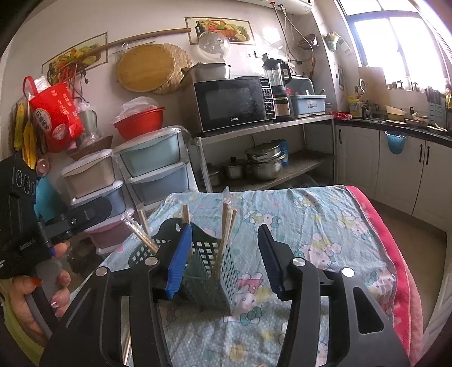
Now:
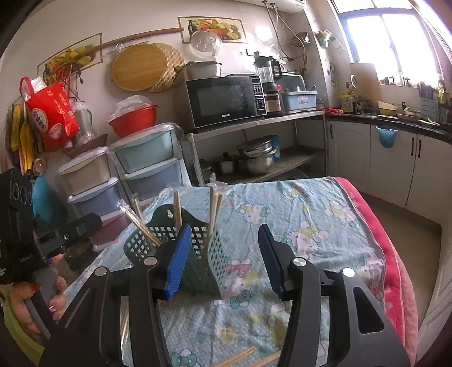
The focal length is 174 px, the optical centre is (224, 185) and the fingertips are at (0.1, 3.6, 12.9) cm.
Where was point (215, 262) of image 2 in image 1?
[226, 280]
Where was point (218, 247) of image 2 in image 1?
[230, 264]
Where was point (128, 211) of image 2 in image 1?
[134, 225]
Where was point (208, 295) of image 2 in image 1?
[218, 311]
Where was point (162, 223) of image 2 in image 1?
[169, 236]
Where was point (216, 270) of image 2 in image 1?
[227, 288]
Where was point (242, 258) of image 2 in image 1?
[252, 273]
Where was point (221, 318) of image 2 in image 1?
[230, 335]
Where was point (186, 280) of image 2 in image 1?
[193, 293]
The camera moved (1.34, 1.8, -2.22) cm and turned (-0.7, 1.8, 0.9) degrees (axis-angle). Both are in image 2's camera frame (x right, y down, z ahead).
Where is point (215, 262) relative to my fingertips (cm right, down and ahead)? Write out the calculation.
Match in image 1: (226, 280)
Lens distortion: too large to triangulate
Depth ≈ 25.5 cm
Right of the camera ≈ -1.5 cm
Down from the camera ≈ 12.2 cm
Offset = (right, down, depth) - fingertips = (-1.5, 12.2, 25.5) - (0.1, 3.6, 12.9) = (-1.6, 8.6, 12.6) cm
Would closing now pinch that exact spot? no
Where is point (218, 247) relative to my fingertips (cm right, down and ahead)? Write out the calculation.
Match in image 1: (230, 264)
Lens distortion: too large to triangulate
Depth ≈ 28.3 cm
Right of the camera ≈ -1.0 cm
Down from the camera ≈ 10.5 cm
Offset = (right, down, depth) - fingertips = (-1.0, 10.5, 28.3) - (0.1, 3.6, 12.9) = (-1.1, 6.9, 15.4) cm
Would closing now pinch that exact spot? no
